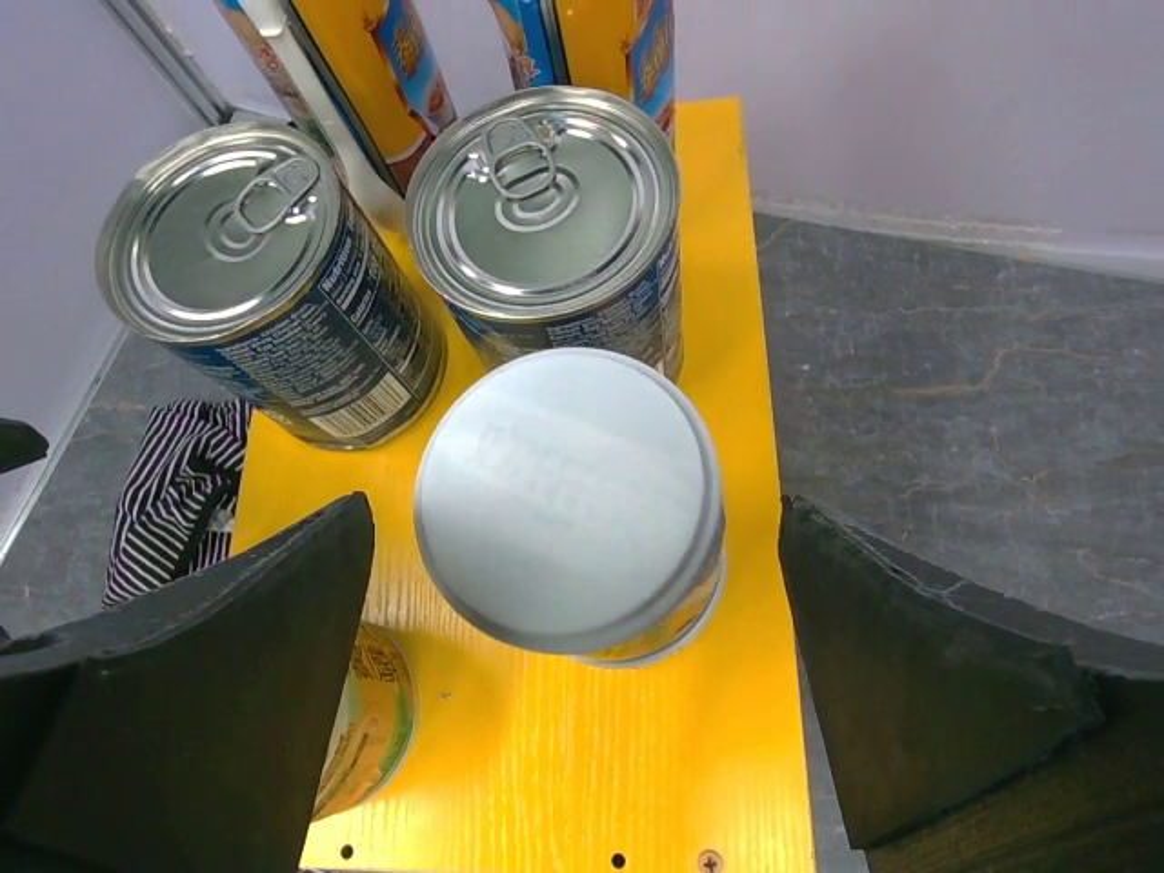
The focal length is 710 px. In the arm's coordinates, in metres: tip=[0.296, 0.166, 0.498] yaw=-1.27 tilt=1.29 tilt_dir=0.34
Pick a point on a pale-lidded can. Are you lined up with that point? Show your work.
Pale-lidded can: pixel (542, 204)
Where the gripper would land if lowered vertically: (573, 518)
Offset right in the image ≈ -0.014 m
Offset up in the image ≈ 0.110 m
Image right, in the arm's axes = (cos(yaw), sin(yaw)) = (cos(-1.27), sin(-1.27)) = (0.296, -0.955)
Image up, in the arm's axes = (-sin(yaw), cos(yaw)) = (0.955, 0.296)
Move = offset right × image right + offset up × image up = -0.014 × (0.296, -0.955) + 0.110 × (0.955, 0.296) = (0.101, 0.046) m
Goal = tip + move = (0.296, 0.166) + (0.101, 0.046) = (0.397, 0.212) m
Length of the move = √(0.101² + 0.046²) = 0.111 m
Lined up (within 0.02 m)? 0.111 ≥ 0.02, so no
